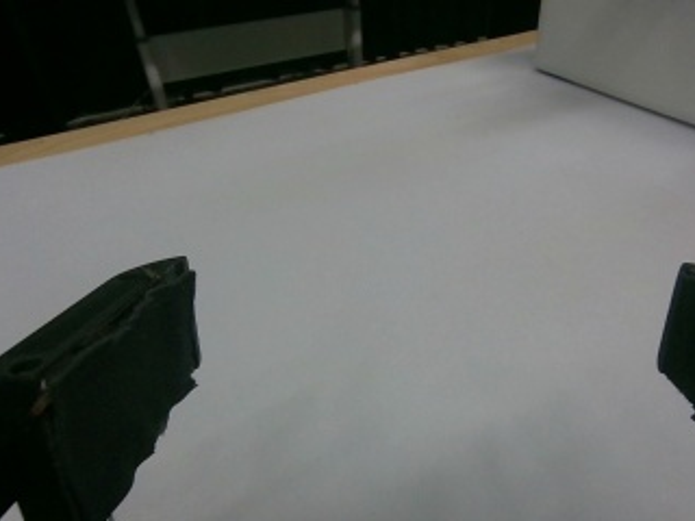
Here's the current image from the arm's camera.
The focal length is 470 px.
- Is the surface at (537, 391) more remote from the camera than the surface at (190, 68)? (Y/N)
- N
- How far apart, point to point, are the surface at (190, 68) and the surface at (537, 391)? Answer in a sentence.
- Between the surface at (190, 68) and the surface at (537, 391), the distance is 1.685 metres.
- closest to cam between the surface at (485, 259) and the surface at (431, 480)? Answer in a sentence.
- Of the surface at (485, 259) and the surface at (431, 480), the camera is closer to the surface at (431, 480).
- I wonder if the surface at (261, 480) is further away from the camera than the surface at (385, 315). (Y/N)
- N
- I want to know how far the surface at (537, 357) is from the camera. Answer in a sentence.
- From the lens, the surface at (537, 357) is about 0.200 metres away.
